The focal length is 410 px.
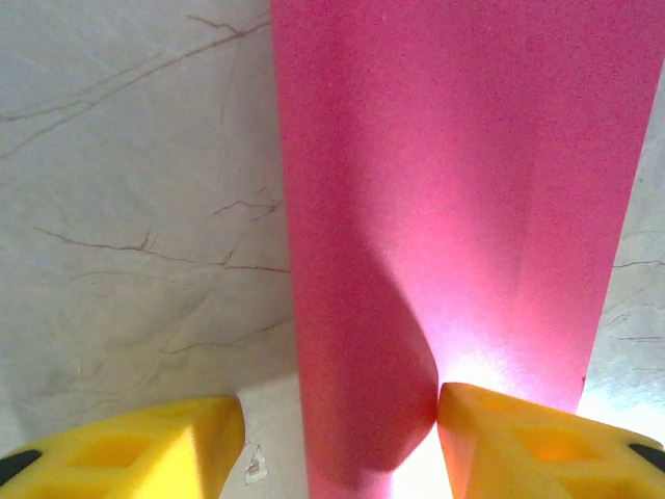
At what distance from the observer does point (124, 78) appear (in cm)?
6.3

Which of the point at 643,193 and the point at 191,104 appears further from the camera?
the point at 643,193

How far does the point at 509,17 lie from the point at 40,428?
11.9cm

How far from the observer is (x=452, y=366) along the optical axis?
0.099m

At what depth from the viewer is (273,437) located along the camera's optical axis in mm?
95

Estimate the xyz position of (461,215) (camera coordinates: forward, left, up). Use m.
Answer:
(0.086, -0.028, 0.007)

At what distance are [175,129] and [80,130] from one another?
14mm

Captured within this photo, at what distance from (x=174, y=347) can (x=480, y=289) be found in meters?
0.068

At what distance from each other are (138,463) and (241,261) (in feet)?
0.120

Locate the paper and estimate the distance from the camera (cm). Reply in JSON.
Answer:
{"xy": [447, 187], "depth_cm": 8.2}

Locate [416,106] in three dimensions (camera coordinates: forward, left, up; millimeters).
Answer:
(74, -16, 26)

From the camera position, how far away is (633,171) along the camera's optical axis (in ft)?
0.316

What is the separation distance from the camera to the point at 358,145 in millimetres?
72

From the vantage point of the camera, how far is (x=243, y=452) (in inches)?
3.72

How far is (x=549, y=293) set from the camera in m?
0.102

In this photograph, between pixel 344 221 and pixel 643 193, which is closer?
pixel 344 221

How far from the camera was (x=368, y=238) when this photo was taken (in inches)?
3.08
